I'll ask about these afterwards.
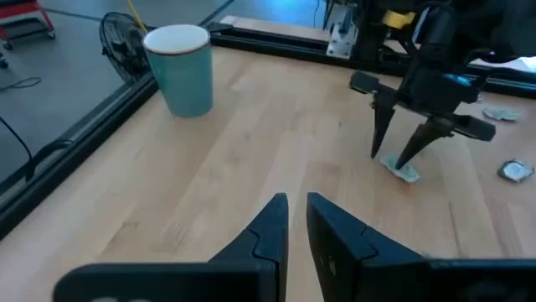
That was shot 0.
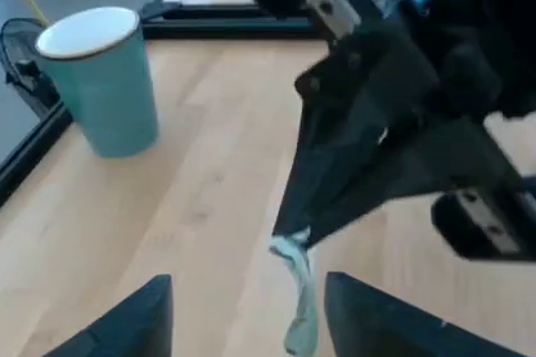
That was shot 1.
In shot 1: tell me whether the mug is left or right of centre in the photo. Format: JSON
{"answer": "left"}
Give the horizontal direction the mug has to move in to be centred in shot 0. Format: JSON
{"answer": "right"}
